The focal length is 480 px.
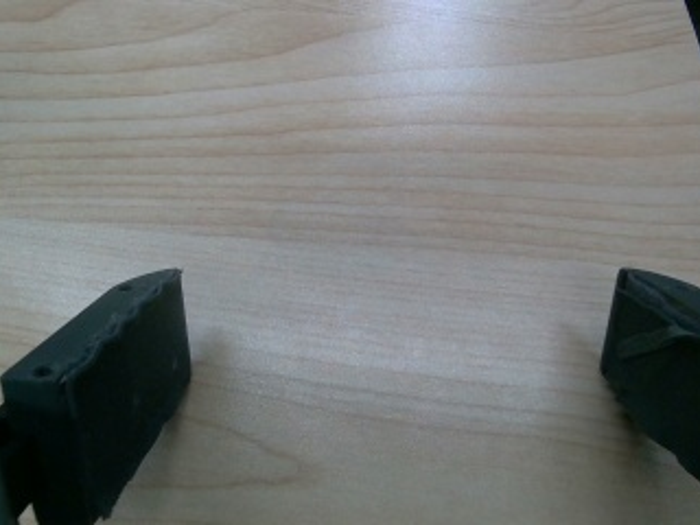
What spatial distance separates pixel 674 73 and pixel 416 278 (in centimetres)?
10.5

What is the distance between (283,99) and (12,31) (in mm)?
94

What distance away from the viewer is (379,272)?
0.362 ft

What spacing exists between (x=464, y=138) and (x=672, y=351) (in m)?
0.08

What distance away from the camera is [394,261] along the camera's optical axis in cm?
11.2

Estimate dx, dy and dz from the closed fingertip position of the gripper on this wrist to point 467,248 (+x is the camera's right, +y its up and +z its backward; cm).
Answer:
(1.8, 1.0, -0.1)

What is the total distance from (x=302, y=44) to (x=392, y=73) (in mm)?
30

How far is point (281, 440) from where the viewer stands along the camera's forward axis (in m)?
0.09

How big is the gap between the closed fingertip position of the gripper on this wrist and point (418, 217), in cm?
1.9

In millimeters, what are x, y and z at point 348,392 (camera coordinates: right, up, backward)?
(0, -27, -98)

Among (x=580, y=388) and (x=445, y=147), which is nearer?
(x=580, y=388)

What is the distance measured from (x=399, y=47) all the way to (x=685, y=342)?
0.12 meters

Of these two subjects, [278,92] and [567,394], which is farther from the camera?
[278,92]

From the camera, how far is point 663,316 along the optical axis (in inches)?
2.79

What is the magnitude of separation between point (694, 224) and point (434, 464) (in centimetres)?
8.7

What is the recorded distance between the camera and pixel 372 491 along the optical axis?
0.09 meters

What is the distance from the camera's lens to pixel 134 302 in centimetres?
7.3

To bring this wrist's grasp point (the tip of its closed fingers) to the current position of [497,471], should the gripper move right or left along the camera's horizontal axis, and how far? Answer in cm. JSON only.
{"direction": "right", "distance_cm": 1.8}

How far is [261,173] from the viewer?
124 millimetres

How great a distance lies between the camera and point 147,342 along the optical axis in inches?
2.89

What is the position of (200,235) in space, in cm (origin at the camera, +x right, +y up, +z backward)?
(-3.6, 0.7, -11.6)

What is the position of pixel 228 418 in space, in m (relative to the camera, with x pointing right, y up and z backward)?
(-0.024, -0.032, -0.096)

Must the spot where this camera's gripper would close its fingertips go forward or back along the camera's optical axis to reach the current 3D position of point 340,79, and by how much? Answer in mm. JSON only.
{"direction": "forward", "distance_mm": 27}

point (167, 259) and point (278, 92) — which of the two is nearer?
point (167, 259)

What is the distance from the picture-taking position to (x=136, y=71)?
14.2 centimetres
